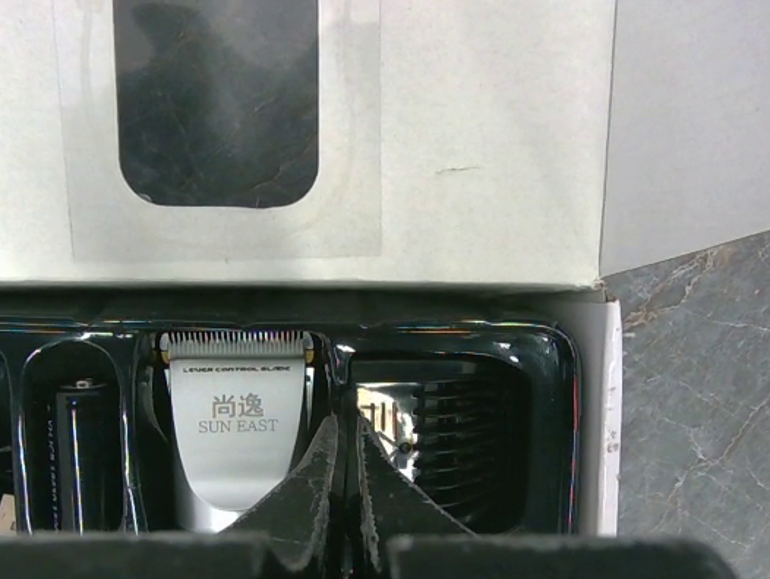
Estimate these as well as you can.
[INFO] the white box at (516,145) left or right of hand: right
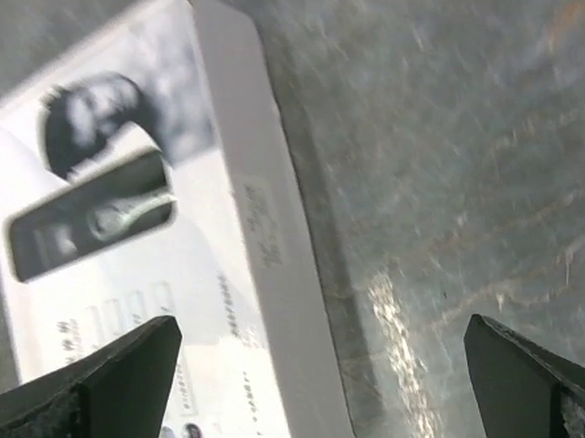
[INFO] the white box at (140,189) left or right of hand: left
